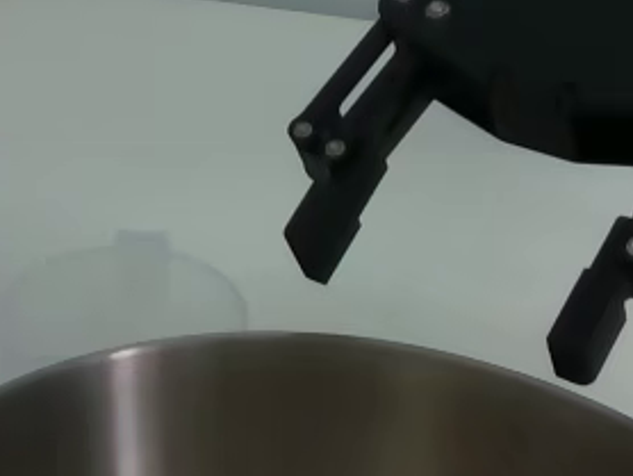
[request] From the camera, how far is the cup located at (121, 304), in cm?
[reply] around 53.1 cm
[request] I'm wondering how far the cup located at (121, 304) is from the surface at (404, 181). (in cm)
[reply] around 16.5 cm
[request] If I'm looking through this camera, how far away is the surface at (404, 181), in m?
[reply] around 0.638 m
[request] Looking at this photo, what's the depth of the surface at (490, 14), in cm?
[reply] around 31.7 cm
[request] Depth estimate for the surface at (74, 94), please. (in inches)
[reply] around 27.4 in
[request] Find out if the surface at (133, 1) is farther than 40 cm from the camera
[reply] yes
